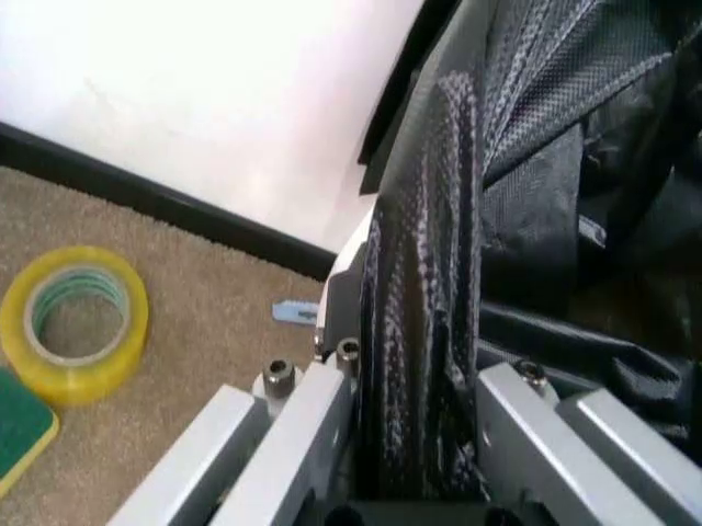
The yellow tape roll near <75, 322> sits 15.1 in from the camera.
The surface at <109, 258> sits 15.7 in from the camera.
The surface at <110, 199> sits 17.8 in from the camera.
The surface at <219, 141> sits 15.9 in from the camera.
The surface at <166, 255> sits 18.2 in from the camera.
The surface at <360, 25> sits 12.7 in from the camera.
